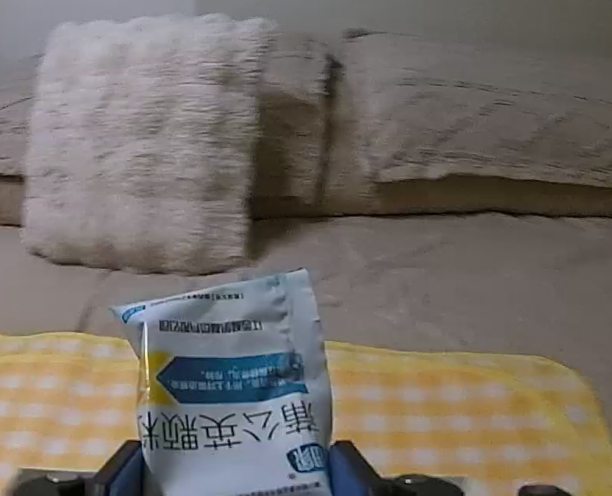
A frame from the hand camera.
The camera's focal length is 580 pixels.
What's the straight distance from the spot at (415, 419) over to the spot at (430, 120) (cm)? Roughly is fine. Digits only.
54
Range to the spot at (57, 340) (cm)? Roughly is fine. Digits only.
58
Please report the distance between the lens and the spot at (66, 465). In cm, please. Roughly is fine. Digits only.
42
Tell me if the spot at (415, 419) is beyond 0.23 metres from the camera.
yes
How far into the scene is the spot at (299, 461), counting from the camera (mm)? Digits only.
126
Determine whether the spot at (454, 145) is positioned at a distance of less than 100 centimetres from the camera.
yes
